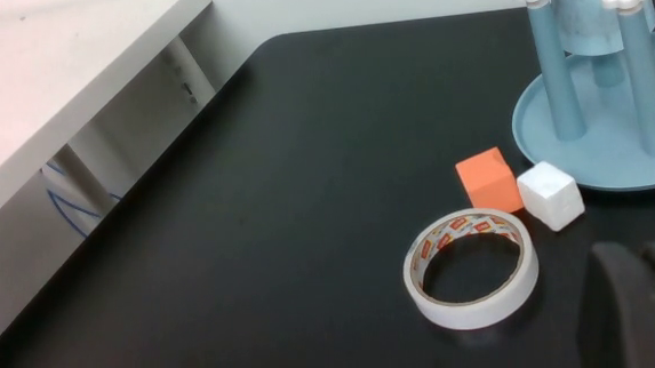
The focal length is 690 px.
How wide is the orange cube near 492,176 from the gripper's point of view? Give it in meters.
0.035 meters

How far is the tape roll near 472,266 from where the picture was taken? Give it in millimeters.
462 millimeters

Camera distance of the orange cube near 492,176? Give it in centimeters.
48.0 centimeters

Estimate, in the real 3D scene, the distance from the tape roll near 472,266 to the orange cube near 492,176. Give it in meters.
0.063 meters

